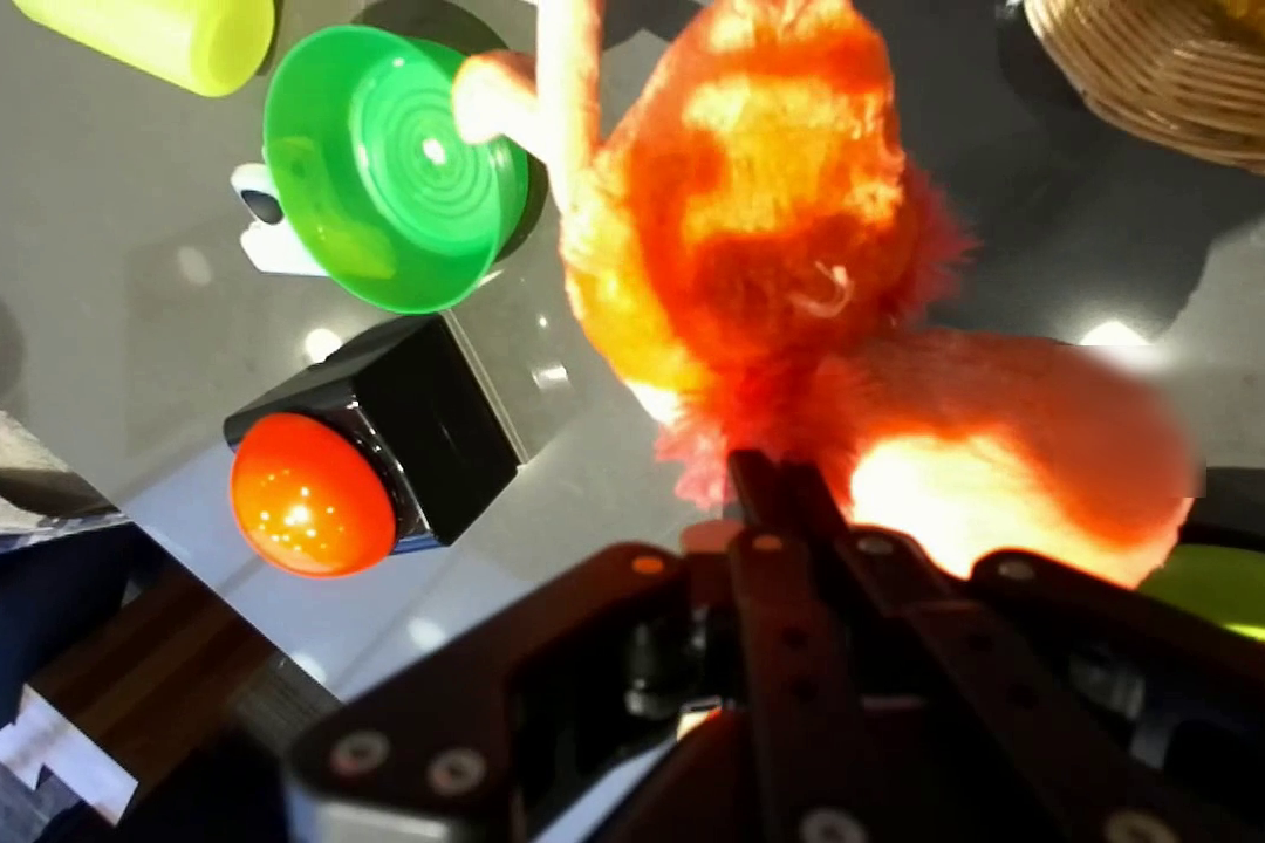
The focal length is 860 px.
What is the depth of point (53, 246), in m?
0.56
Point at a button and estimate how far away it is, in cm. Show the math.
Pixel: (329, 486)
Edges: (253, 426), (359, 572)
Apparent size = √((359 - 253)² + (572 - 426)²) = 180 px
Actual size ≈ 8.4 cm
Depth = focal length · actual size / apparent size = 860 · 8.4 / 180 = 40.1 cm
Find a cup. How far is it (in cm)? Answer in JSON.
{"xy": [357, 129], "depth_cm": 40.1}
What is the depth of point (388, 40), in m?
0.33
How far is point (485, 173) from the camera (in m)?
0.39
